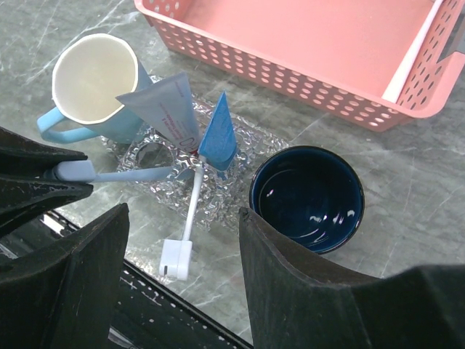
1. Which direction and how far sideways to align the fingertips with the dark blue mug?
(A) left by 4.8 in
(B) right by 4.8 in
(B) right by 4.8 in
2. Relative to the gripper, how far over to the left or right is the blue handle at 62,137?
(A) right by 4.9 in
(B) left by 4.9 in
(B) left by 4.9 in
3. How far ahead of the fingertips, in the direction they point, is the blue handle at 62,137?
(A) 11.2 in
(B) 5.8 in
(C) 42.3 in
(D) 21.8 in
(B) 5.8 in
